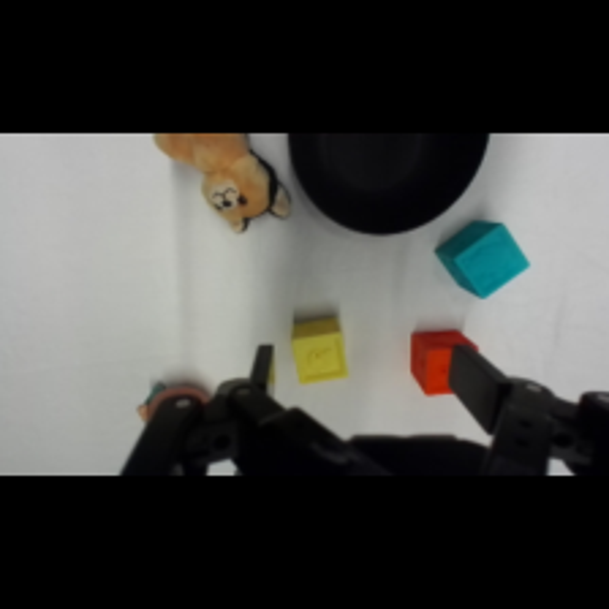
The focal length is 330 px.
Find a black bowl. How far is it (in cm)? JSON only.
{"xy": [365, 183], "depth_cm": 35.7}
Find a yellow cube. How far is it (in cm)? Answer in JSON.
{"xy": [319, 346], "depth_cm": 36.5}
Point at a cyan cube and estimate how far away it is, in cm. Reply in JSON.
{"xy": [482, 256], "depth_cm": 33.0}
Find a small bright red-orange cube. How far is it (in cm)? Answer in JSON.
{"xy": [433, 352], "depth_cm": 36.3}
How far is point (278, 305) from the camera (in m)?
0.40
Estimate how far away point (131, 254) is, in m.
0.39
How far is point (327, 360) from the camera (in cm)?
36.9
